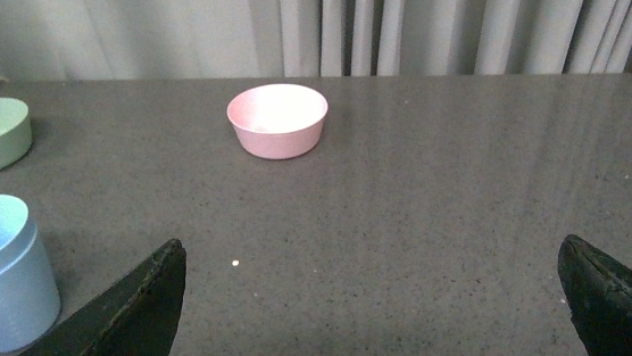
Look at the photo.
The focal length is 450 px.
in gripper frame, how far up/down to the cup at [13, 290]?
It's 166 mm down.
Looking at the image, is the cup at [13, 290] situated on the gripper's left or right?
I'd say left.
